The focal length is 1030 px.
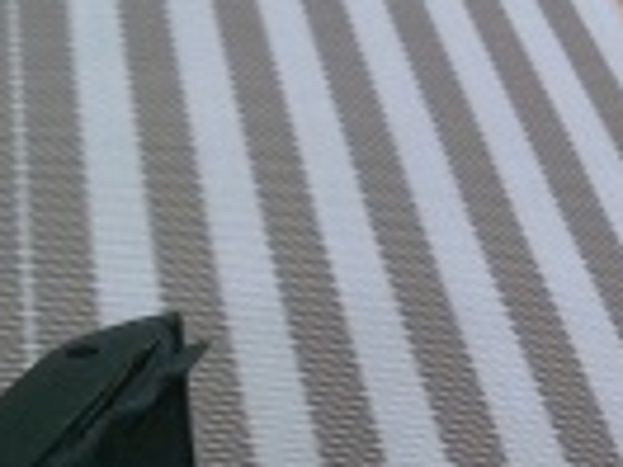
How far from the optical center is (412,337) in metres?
0.20

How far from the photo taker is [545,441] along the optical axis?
18.8 centimetres

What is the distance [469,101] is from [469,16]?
36 mm

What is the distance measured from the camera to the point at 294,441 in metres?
0.18

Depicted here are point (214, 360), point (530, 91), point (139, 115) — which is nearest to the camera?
point (214, 360)

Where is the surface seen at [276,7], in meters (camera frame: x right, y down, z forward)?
(-0.007, -0.057, 0.271)

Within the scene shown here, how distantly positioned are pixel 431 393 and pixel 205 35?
11.2 centimetres

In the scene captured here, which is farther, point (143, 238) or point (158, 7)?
point (158, 7)

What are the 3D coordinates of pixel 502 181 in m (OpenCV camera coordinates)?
(0.045, -0.012, 0.237)

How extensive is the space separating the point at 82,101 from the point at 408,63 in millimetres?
78

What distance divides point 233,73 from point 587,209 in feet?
0.29

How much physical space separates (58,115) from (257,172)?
4.3 centimetres

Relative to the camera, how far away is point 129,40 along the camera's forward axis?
0.835 ft

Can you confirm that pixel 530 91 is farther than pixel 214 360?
Yes

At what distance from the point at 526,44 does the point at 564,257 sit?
7.7 centimetres

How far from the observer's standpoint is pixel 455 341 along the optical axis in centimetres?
20.3

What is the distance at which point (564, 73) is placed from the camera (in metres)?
0.27

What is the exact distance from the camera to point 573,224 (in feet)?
0.75

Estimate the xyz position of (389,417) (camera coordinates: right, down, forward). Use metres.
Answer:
(0.015, 0.034, 0.189)

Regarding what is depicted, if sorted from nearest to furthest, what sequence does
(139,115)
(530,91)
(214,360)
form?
(214,360) < (139,115) < (530,91)

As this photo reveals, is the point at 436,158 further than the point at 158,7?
No

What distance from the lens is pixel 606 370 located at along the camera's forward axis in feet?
0.66

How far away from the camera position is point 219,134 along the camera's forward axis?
236 millimetres
